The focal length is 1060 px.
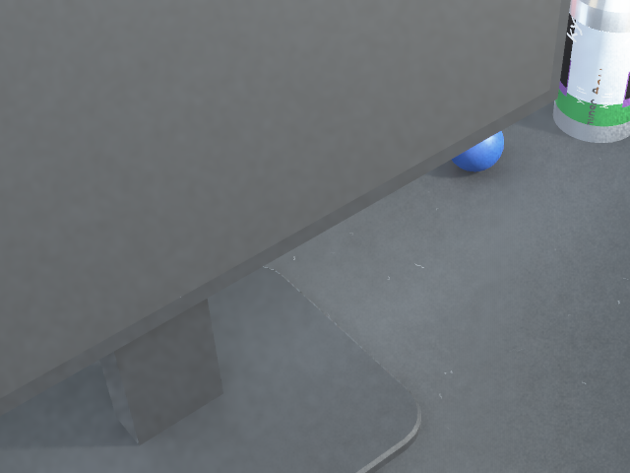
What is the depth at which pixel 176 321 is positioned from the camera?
0.540m

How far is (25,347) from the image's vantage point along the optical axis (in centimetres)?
46.9

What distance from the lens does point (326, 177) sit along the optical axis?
0.538m

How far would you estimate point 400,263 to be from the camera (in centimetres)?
68.1

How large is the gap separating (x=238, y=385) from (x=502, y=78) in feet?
0.746

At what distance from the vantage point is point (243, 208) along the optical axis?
511 mm

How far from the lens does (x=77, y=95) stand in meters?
0.414

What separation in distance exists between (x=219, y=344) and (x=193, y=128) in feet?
0.647

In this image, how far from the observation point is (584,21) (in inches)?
27.73

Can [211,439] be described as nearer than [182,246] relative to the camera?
No

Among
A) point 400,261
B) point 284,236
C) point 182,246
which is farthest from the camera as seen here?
point 400,261

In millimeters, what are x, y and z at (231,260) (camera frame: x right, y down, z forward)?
(-41, 12, 526)

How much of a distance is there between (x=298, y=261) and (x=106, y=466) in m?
0.189

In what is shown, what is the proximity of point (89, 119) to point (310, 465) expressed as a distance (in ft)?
0.765

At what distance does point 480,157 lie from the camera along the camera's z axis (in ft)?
2.360

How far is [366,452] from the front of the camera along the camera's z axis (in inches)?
22.24

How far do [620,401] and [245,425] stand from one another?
210 mm

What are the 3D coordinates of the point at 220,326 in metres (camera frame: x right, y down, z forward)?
(-0.057, 0.054, 0.636)

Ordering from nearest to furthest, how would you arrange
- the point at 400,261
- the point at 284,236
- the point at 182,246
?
the point at 182,246 < the point at 284,236 < the point at 400,261

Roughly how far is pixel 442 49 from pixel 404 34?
1.30 inches

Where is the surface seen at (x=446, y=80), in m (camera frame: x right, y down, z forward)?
(0.069, -0.082, 0.557)
